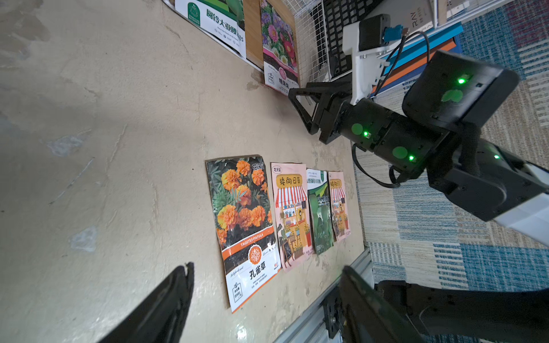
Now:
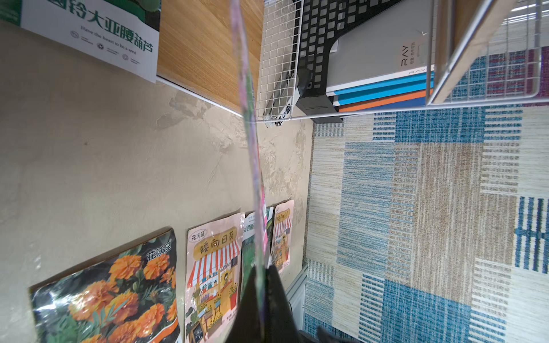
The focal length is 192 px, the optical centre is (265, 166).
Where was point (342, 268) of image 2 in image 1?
[408, 243]
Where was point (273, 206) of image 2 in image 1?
[326, 171]
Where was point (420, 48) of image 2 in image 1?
[425, 9]
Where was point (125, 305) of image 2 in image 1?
[245, 194]
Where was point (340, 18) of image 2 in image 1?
[352, 14]
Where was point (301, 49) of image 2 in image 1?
[326, 45]
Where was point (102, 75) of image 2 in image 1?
[222, 55]
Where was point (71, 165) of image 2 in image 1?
[215, 98]
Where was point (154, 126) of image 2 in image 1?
[246, 87]
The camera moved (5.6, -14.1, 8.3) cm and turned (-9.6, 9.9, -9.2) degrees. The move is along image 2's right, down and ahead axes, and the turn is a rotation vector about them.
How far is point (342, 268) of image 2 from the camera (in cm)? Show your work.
Match in image 1: (408, 243)
Lens distortion: small, but non-square pixels can throw off triangulation
Estimated depth ≈ 66.2 cm
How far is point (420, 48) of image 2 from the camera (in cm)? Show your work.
Match in image 1: (425, 9)
Lens distortion: small, but non-square pixels can throw off triangulation
Estimated depth ≈ 35.1 cm
